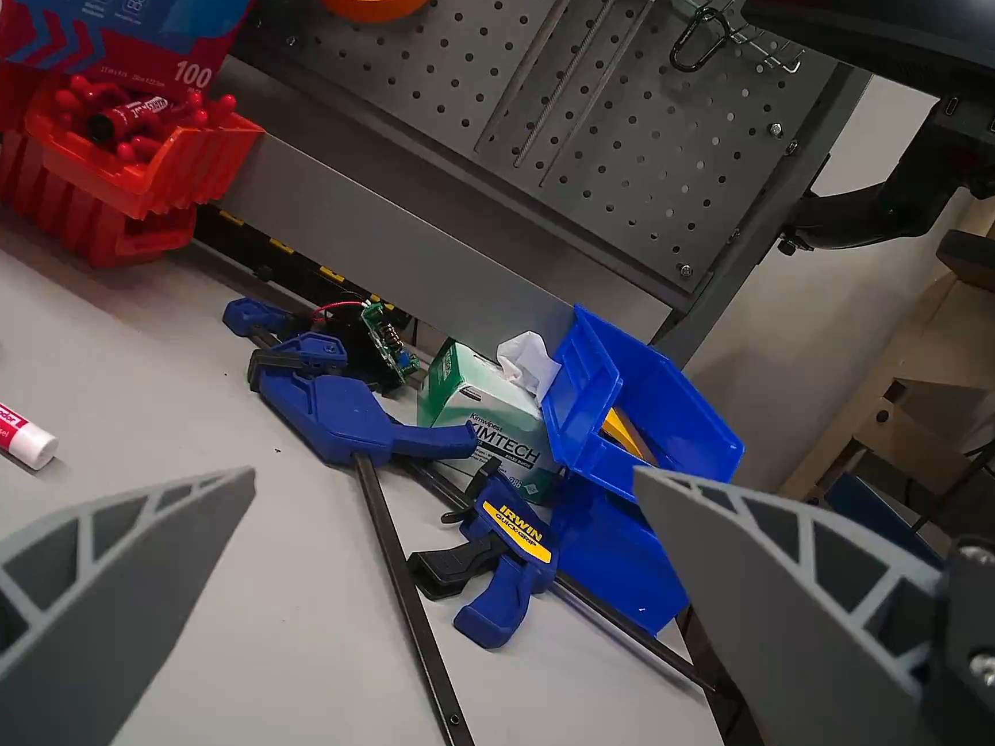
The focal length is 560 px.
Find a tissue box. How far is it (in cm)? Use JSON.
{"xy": [463, 391], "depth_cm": 44.5}
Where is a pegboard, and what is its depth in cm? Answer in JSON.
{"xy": [657, 181], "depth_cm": 50.0}
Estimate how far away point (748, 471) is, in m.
0.711
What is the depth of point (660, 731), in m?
0.306
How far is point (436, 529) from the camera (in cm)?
37.9
